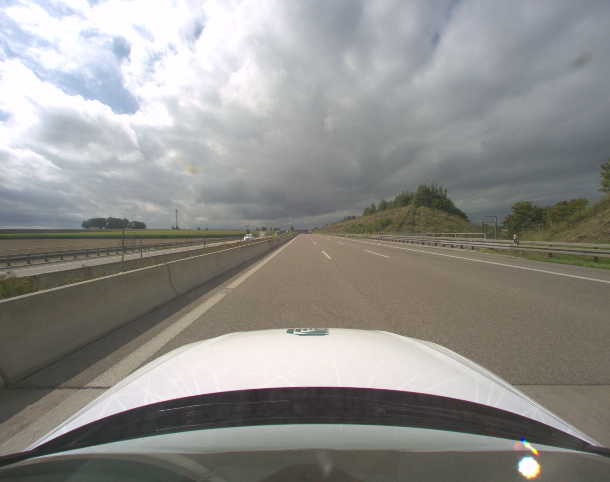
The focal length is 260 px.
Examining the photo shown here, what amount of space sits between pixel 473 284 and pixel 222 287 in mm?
7138

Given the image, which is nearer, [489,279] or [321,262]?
[489,279]

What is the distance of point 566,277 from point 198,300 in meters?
11.0

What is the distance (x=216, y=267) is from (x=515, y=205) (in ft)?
220

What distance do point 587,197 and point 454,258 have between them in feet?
54.0

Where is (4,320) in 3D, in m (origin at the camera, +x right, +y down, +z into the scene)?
(-3.25, 0.84, 2.82)

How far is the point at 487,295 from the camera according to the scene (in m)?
6.15

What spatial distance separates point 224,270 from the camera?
9754 mm

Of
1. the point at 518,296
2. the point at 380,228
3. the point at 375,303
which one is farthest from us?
the point at 380,228

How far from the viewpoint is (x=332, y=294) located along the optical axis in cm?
629

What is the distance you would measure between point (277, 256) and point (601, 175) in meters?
33.4

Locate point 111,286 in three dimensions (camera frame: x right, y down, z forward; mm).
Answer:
(-3217, 732, 4305)

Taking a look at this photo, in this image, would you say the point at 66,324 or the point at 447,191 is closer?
the point at 66,324

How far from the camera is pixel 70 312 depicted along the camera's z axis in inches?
141

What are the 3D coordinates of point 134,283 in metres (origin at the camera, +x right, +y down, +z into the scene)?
(-3.22, 0.79, 4.89)

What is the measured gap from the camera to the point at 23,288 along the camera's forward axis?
508 centimetres

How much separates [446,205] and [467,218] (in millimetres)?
9639

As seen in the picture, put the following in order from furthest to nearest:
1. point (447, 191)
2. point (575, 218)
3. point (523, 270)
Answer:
1. point (447, 191)
2. point (575, 218)
3. point (523, 270)

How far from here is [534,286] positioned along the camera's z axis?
7.20 meters

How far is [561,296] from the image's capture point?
5988mm

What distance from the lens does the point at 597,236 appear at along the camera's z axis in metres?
15.2

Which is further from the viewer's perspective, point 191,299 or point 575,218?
point 575,218

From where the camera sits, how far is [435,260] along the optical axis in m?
13.5
